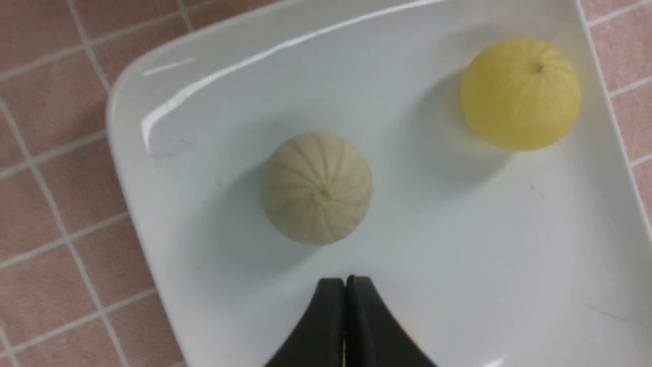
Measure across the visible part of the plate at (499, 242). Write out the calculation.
Physical size ≈ 27.3 cm
Edges: (121, 183), (632, 183)
Size in the image = 632 − 121 = 511 px
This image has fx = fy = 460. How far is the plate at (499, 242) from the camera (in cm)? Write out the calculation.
Depth = focal length × physical size ÷ size in the image = 460 × 27.3 ÷ 511 = 24.6 cm
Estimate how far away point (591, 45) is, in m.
0.257
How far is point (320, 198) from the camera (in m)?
0.193
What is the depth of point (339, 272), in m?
0.236
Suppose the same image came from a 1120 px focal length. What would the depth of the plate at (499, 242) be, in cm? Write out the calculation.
Depth = focal length × physical size ÷ size in the image = 1120 × 27.3 ÷ 511 = 59.8 cm
